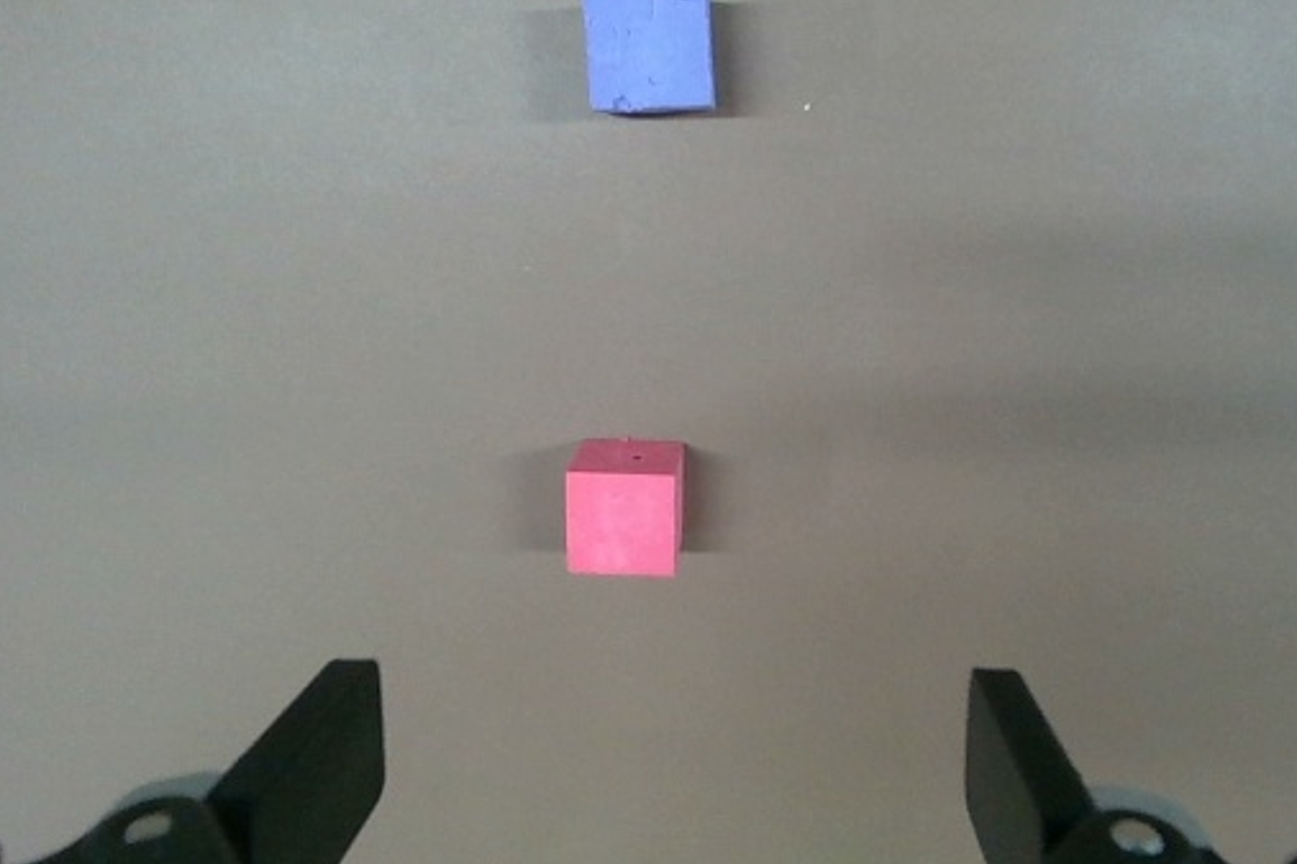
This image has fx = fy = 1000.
A straight line from the pinkish-red cube at (621, 506) to the purple-blue cube at (647, 52) would be 238 millimetres long.
The range from the camera to the pinkish-red cube at (621, 506) is 541 millimetres.
Measured across, the pinkish-red cube at (621, 506) comes to 64 millimetres.
